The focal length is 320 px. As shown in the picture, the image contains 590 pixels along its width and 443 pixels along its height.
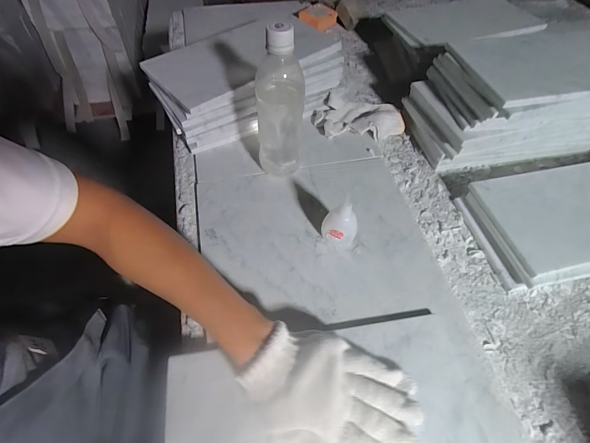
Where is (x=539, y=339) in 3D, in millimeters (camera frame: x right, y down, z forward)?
(296, 142, 382)

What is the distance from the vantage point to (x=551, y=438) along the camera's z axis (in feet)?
1.065

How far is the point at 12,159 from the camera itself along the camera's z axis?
0.223 meters

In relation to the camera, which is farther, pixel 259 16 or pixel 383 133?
pixel 259 16

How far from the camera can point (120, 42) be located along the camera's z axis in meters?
1.422

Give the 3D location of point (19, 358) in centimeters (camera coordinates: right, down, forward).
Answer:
(-25.9, 12.9, 29.8)

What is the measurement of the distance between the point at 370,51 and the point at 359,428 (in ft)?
2.431

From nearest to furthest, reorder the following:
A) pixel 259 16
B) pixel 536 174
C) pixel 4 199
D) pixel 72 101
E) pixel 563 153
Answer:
pixel 4 199 < pixel 536 174 < pixel 563 153 < pixel 259 16 < pixel 72 101

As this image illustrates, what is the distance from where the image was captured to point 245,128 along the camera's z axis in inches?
21.17

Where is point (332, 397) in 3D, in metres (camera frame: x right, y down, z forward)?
(0.033, 0.159, 0.285)

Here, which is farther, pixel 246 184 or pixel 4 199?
pixel 246 184

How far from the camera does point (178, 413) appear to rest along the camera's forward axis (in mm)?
308

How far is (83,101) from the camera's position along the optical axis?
1517 millimetres

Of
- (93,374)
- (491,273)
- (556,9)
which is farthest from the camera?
(556,9)

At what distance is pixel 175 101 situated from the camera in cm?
47.4

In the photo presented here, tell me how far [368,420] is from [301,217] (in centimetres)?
25.5

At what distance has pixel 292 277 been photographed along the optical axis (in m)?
0.402

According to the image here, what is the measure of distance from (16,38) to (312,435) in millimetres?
1918

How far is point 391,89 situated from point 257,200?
42.7cm

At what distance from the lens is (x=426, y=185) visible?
0.513m

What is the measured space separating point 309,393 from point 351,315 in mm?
118

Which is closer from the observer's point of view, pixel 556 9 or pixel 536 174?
pixel 536 174

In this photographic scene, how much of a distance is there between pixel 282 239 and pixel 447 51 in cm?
38.7
